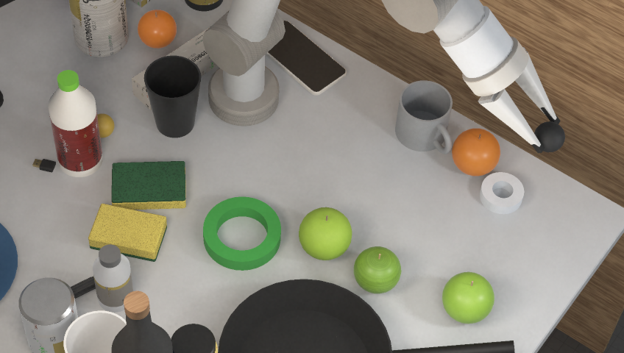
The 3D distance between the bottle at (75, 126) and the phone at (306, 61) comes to 0.43 metres.
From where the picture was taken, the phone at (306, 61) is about 2.23 metres away.
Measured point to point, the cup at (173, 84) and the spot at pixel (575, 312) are 1.07 metres apart.
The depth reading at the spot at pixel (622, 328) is 2.85 metres.
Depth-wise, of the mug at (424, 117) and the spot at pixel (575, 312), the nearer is the mug at (424, 117).
